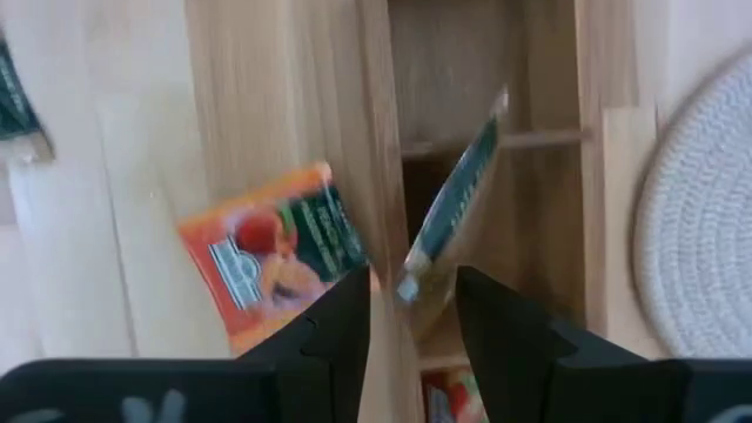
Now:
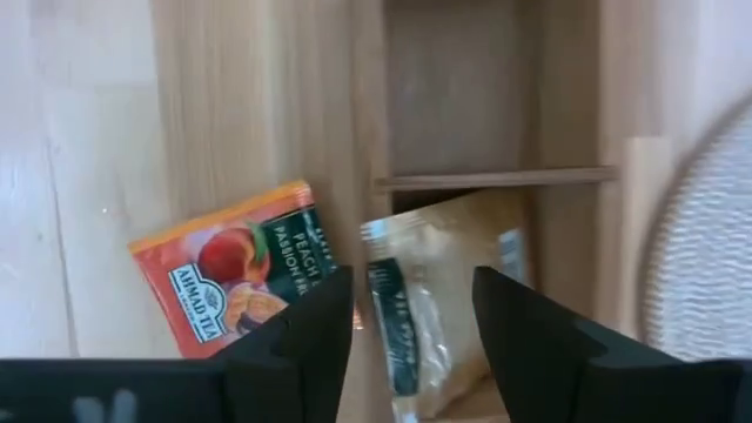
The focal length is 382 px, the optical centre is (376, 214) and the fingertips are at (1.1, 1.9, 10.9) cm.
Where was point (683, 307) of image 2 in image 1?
[670, 259]
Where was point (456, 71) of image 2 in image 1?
[453, 57]
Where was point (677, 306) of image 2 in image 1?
[665, 258]
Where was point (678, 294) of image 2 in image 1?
[666, 247]
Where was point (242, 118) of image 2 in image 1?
[268, 109]
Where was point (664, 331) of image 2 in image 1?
[655, 282]
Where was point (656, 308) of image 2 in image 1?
[646, 260]
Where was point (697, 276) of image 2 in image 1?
[682, 230]
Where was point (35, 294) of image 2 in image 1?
[95, 272]
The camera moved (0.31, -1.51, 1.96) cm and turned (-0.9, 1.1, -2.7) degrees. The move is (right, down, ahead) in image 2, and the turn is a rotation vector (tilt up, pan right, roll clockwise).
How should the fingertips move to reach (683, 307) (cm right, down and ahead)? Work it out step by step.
In image 1: (670, 259)
Lens distortion: small
Corrected for the turn = (670, 259) rotated by (0.9, -1.1, 2.7) degrees = (656, 266)
Disparity in y = 266 - 307 = -41 px
Pixels from centre = 266 - 214 = 52 px
Depth = (focal length · move down - pixels from centre · move ahead) / disparity = (382 · (-1.51) - 52 · 1.96) / (-41) = (-576.82 - 101.92) / (-41) = -678.74 / (-41) = 16.6 cm
Right of the camera ≈ 13.5 cm
Down from the camera ≈ 4.1 cm
From the fingertips = (right, down, depth) - fingertips = (13.5, 4.1, 16.6) - (1.1, 1.9, 10.9) = (12.4, 2.2, 5.7) cm
If I closed now, would that point be between the fingertips? no
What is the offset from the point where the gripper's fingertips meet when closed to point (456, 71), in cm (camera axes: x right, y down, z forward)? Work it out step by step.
In image 1: (453, 57)
Lens distortion: small
Corrected for the turn = (453, 57) rotated by (0.9, -1.1, 2.7) degrees = (453, 54)
Disparity in y = 54 - 71 = -17 px
Pixels from centre = 54 - 214 = -160 px
Depth = (focal length · move down - pixels from centre · move ahead) / disparity = (382 · (-1.51) - (-160) · 1.96) / (-17) = (-576.82 - (-313.6)) / (-17) = -263.22 / (-17) = 15.5 cm
Right of the camera = (x - centre x) · depth / focal length = (456 - 376) · 15.5 / 382 = 3.2 cm
Down from the camera = (y - centre y) · depth / focal length = (71 - 214) · 15.5 / 382 = -5.8 cm
From the fingertips = (right, down, depth) - fingertips = (3.2, -5.8, 15.5) - (1.1, 1.9, 10.9) = (2.1, -7.7, 4.6) cm
If I closed now, would that point be between the fingertips? no
